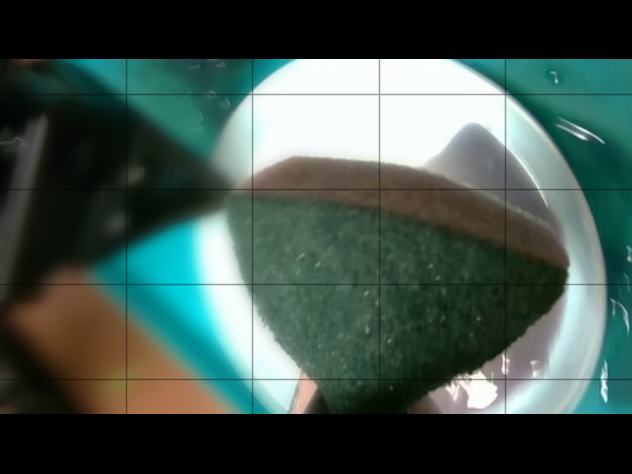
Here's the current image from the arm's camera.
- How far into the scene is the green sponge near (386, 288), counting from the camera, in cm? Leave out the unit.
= 6.6
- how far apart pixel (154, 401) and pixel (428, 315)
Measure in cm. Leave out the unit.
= 32.2
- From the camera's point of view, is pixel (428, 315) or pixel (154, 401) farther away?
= pixel (154, 401)
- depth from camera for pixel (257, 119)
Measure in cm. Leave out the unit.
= 21.2
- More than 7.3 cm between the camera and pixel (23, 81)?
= Yes
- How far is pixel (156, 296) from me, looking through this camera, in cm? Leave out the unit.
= 30.4
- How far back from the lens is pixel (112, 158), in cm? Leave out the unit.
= 15.7
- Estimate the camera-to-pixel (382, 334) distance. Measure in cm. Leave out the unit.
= 6.8
